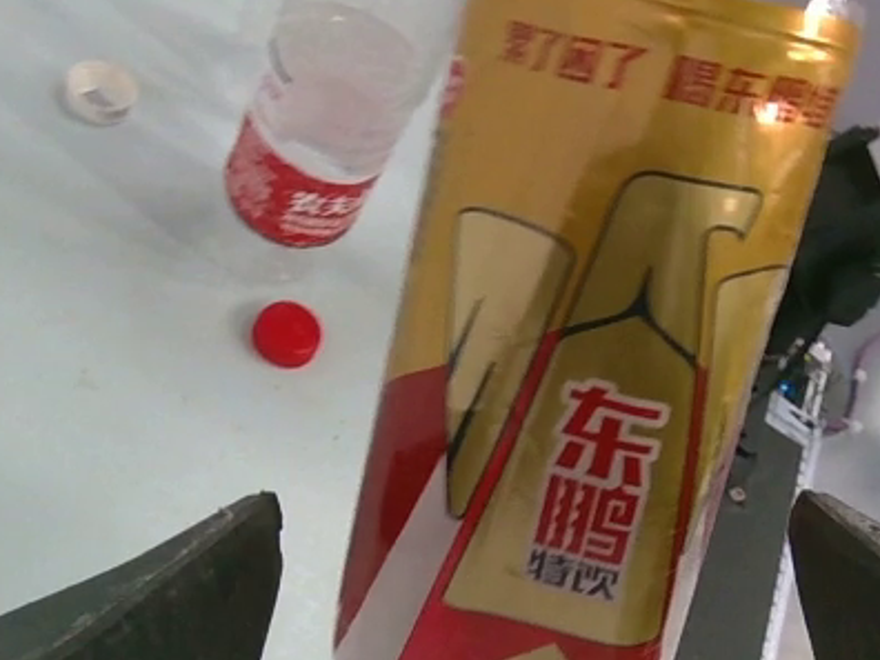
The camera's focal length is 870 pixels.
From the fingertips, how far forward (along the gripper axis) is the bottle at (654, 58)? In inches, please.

0.8 inches.

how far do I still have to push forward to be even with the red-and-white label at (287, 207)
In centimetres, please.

22.2 centimetres.

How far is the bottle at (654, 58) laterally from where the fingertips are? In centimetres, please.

Right 1.6 centimetres.

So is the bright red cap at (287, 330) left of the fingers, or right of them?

Left.

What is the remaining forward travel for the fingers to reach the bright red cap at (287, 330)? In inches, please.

8.2 inches.

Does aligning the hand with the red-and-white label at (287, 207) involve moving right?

No.

